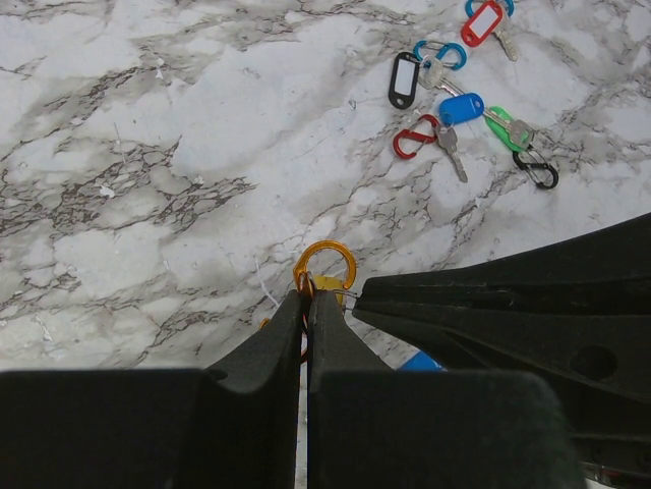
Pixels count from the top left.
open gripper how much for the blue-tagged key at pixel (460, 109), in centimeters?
2 centimeters
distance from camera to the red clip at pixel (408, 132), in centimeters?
32 centimeters
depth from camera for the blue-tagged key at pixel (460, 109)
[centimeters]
33 centimeters
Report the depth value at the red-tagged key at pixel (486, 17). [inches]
14 inches
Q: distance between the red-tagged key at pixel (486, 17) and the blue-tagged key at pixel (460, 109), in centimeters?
10 centimeters
